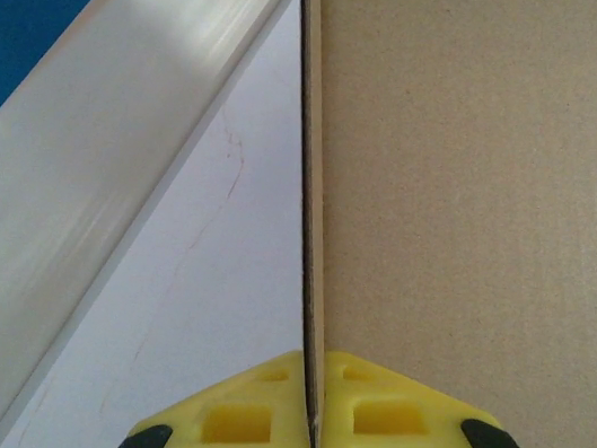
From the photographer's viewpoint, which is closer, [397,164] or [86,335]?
[397,164]

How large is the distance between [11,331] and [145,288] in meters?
0.111

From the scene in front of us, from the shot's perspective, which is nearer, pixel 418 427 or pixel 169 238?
pixel 418 427

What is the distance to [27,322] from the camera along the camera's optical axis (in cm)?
36.1

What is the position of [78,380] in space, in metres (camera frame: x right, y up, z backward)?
(-0.163, -0.116, -0.335)

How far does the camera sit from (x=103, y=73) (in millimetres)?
353

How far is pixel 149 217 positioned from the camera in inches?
15.36

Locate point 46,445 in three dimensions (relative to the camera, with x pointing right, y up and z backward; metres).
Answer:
(-0.178, -0.156, -0.320)

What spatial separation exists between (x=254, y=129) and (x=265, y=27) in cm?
14.0

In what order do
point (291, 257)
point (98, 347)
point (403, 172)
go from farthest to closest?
point (98, 347) → point (291, 257) → point (403, 172)

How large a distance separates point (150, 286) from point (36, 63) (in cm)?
18.0

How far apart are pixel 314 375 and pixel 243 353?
8.73 inches

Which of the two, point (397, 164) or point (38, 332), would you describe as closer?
point (397, 164)

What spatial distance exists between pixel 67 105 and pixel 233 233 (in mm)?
160

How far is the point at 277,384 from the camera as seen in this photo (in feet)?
0.255

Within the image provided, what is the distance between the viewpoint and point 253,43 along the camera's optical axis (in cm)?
45.1

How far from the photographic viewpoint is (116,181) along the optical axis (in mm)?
389

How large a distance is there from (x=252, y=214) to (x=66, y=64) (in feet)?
0.583

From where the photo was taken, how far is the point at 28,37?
30.5cm

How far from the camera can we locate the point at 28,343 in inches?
14.44

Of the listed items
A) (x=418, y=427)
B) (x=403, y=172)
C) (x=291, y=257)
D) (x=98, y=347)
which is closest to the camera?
(x=418, y=427)

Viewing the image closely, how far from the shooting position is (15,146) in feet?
1.042

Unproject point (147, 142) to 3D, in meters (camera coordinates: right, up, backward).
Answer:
(-0.137, 0.074, -0.402)
